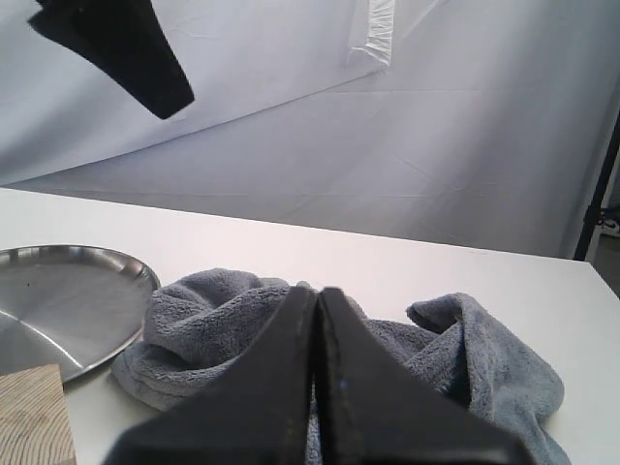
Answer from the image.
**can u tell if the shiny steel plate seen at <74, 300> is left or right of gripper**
Left, no doubt.

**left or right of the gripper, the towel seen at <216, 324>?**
For the towel seen at <216, 324>, it's left.

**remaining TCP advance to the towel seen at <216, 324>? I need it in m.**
About 0.198m along the axis.

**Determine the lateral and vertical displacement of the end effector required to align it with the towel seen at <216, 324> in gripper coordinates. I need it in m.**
The gripper should go 0.066m left and 0.123m down.

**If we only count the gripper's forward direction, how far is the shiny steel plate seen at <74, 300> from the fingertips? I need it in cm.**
Roughly 33.0cm.

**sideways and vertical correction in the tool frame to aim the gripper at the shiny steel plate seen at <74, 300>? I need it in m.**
Move the gripper 0.236m left and 0.181m down.

